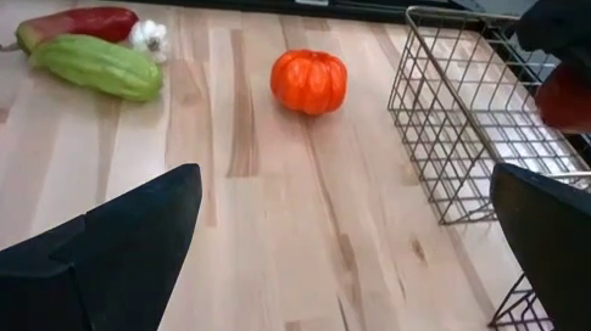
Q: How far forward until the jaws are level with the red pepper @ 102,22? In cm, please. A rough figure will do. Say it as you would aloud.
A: Thirty-four centimetres
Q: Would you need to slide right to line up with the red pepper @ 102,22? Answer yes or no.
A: No
